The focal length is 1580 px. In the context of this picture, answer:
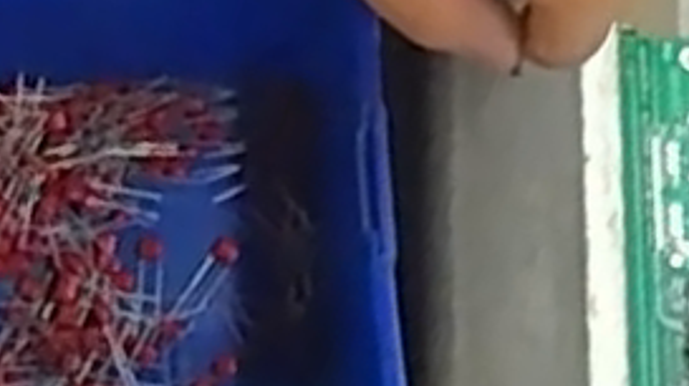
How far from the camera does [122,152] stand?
0.427 m

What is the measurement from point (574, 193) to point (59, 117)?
140 millimetres

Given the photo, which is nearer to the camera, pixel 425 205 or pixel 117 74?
pixel 425 205

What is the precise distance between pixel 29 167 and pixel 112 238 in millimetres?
29

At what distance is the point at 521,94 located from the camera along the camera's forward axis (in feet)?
1.270

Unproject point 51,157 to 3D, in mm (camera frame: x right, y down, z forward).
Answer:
(-79, -10, 422)

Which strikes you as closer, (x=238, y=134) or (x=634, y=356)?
(x=634, y=356)

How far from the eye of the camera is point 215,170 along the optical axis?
432mm

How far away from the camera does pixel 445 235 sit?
14.90 inches

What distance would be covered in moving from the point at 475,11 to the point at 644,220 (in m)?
0.089

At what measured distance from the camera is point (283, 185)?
0.430 meters

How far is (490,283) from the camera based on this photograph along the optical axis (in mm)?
377

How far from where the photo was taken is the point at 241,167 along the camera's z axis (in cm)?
43.5

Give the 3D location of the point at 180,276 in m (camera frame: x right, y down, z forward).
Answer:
(-0.044, 0.022, 0.423)

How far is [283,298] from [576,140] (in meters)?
0.091

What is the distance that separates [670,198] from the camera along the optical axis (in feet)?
1.293

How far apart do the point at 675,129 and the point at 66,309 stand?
16.3 centimetres

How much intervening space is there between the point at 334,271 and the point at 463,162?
60 mm

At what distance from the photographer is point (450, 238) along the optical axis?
0.378m

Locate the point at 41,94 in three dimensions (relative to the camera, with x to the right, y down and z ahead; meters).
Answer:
(-0.082, -0.027, 0.426)
